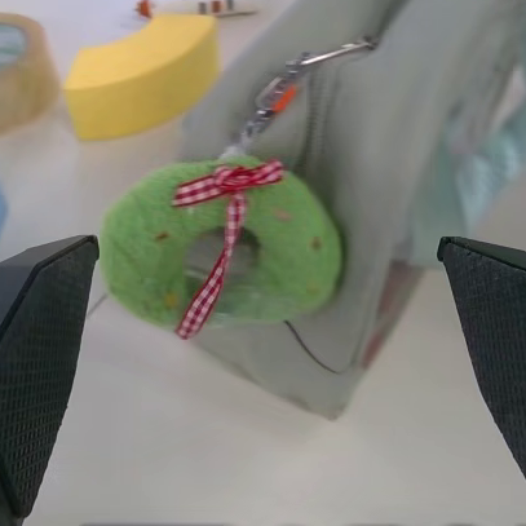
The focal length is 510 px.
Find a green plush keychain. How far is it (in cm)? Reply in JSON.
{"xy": [237, 193], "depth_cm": 14.0}
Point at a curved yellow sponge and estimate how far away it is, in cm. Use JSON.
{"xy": [127, 85], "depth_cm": 34.5}
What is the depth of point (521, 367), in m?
0.076
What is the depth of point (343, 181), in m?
0.156
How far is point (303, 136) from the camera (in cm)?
16.0
